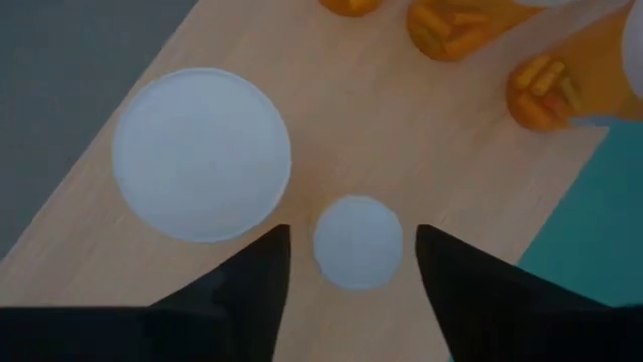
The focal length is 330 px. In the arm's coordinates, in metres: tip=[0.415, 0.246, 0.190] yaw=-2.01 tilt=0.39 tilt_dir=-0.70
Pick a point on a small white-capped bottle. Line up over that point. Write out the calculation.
Small white-capped bottle: at (358, 242)
Going straight down, the gripper lands at: (354, 240)
Error right in the image ~ -0.003 m
Error up in the image ~ 0.003 m
Image right, in the arm's axes = (cos(yaw), sin(yaw)) = (cos(-2.01), sin(-2.01)) = (-0.425, -0.905)
Image up, in the arm's axes = (-sin(yaw), cos(yaw)) = (0.905, -0.425)
Move = error right * image right + error up * image up = -0.003 * (-0.425, -0.905) + 0.003 * (0.905, -0.425) = (0.004, 0.001) m
Target = tip + move = (0.415, 0.246) + (0.004, 0.001) = (0.419, 0.247) m
Distance to move = sqrt(0.004**2 + 0.001**2) = 0.004 m
Lined up to begin with (within 0.02 m)? 0.004 < 0.02, so yes
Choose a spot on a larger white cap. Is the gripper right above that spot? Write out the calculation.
Larger white cap: at (201, 153)
Going straight down, the gripper lands at: (354, 240)
Error right in the image ~ -0.042 m
Error up in the image ~ 0.027 m
Image right, in the arm's axes = (cos(yaw), sin(yaw)) = (cos(-2.01), sin(-2.01)) = (-0.425, -0.905)
Image up, in the arm's axes = (-sin(yaw), cos(yaw)) = (0.905, -0.425)
Move = error right * image right + error up * image up = -0.042 * (-0.425, -0.905) + 0.027 * (0.905, -0.425) = (0.042, 0.027) m
Target = tip + move = (0.415, 0.246) + (0.042, 0.027) = (0.457, 0.273) m
Distance to move = sqrt(0.042**2 + 0.027**2) = 0.050 m
Lined up (within 0.02 m)? 0.050 >= 0.02, so no
